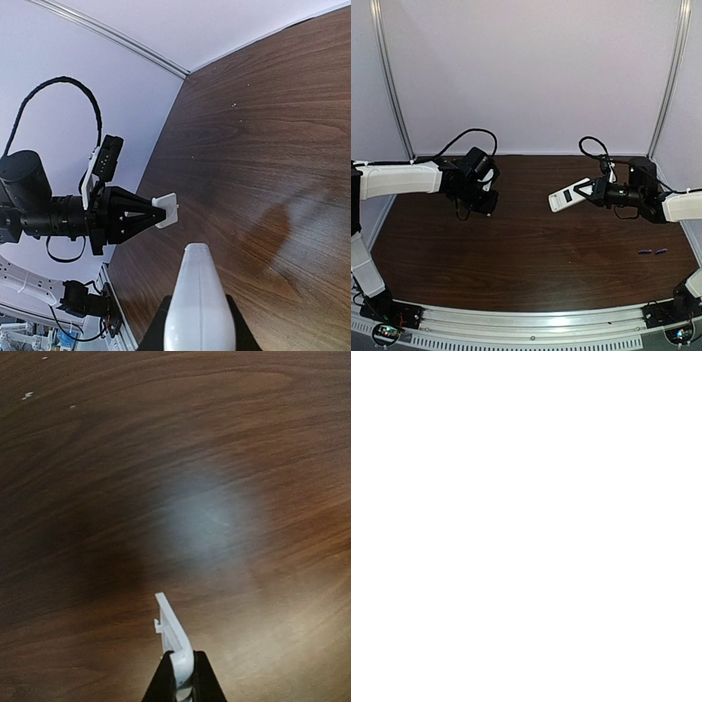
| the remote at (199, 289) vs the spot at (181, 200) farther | the spot at (181, 200) |
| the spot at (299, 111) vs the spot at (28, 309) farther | the spot at (28, 309) |
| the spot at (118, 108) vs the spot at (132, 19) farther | the spot at (118, 108) |
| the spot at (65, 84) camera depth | 27.3 inches |
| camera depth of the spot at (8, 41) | 23.6 inches |
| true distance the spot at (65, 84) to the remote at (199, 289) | 30.8 inches |
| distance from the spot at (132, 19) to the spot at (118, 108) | 11.4 inches |
